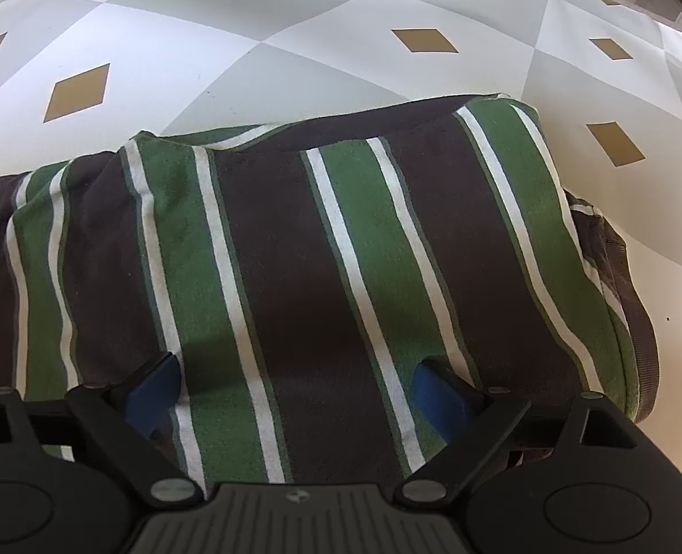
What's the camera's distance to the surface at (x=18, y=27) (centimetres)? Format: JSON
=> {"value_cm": 26.2}
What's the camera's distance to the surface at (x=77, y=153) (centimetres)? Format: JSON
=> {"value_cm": 20.4}
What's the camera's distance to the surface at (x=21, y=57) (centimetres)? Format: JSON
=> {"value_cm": 24.2}
